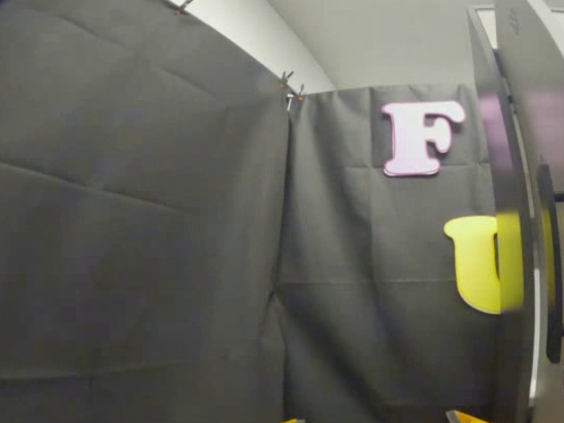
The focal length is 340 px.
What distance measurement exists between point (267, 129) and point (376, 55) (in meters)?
2.000

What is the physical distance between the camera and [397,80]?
2.841 m

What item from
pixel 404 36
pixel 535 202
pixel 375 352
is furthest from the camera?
pixel 404 36

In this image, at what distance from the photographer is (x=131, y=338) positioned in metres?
0.616

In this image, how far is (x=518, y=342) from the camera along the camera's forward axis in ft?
1.156

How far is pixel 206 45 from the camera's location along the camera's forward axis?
3.159ft

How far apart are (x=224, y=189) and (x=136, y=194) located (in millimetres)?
294

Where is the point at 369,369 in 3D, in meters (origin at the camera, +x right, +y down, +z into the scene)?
(0.239, 0.533, 0.846)

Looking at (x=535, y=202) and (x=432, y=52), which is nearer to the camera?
(x=535, y=202)

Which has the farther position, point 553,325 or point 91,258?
point 91,258

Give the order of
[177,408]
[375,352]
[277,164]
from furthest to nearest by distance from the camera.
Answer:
[277,164], [375,352], [177,408]

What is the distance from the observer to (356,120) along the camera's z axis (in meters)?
1.190

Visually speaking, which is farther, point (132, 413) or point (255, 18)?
point (255, 18)

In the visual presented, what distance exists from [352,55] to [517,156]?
268.6 cm

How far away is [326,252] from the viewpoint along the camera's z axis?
1.018 metres

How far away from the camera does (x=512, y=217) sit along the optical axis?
16.54 inches

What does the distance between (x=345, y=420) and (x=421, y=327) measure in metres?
0.429

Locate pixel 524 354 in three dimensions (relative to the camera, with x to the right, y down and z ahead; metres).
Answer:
(0.308, 0.210, 0.305)

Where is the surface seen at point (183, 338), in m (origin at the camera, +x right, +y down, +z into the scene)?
(-0.256, 0.330, 0.719)

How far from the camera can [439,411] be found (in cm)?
72.6

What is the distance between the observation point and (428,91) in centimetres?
113.5

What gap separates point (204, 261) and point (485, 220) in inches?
31.89

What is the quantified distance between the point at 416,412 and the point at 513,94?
98.1cm
